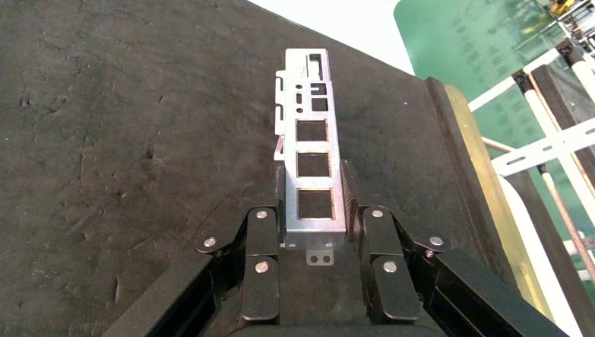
> Camera-to-point [409, 203] range?
around 0.266 metres
> Roughly how far is point [409, 203] from the brass side strip near [479, 166] in the actual scene?
around 0.123 metres
> In three-dimensional space, how far apart are point [191, 209] and point [195, 30]?
around 0.129 metres
